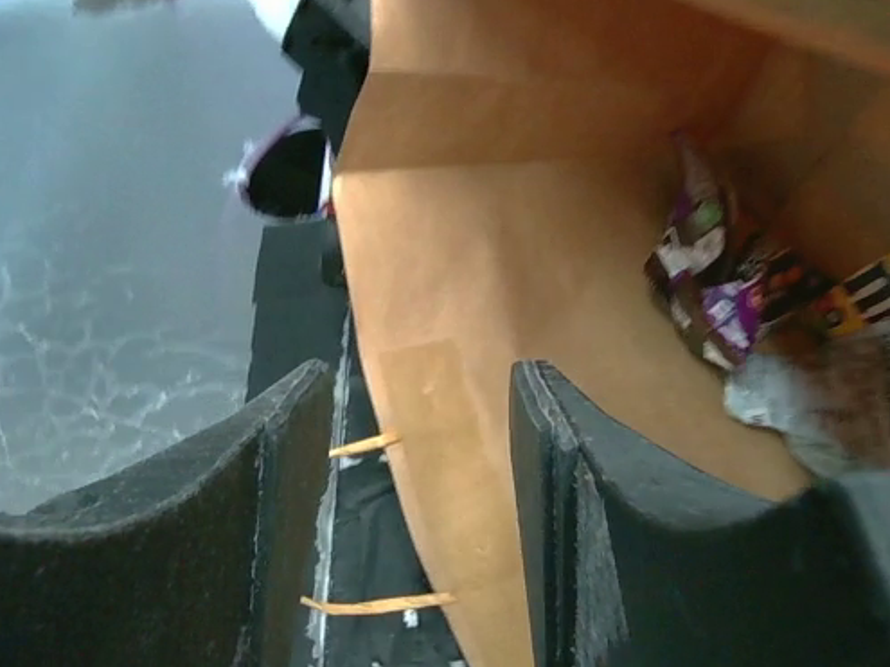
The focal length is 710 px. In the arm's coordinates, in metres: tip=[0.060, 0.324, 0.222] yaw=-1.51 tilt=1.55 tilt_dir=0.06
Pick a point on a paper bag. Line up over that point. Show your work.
Paper bag: pixel (549, 42)
Going straight down, the gripper lands at: (472, 598)
Gap right in the image ≈ 0.048 m
Gap up in the image ≈ 0.208 m
Image right, in the arm's axes = (cos(yaw), sin(yaw)) = (cos(-1.51), sin(-1.51)) = (0.061, -0.998)
Image up, in the arm's axes = (-sin(yaw), cos(yaw)) = (0.998, 0.061)
Move = gap right × image right + gap up × image up = 0.048 × (0.061, -0.998) + 0.208 × (0.998, 0.061) = (0.211, -0.035) m
Target = tip + move = (0.060, 0.324) + (0.211, -0.035) = (0.271, 0.289) m
Length of the move = √(0.211² + (-0.035)²) = 0.214 m
Lined up to begin with (within 0.02 m)? 0.214 ≥ 0.02, so no
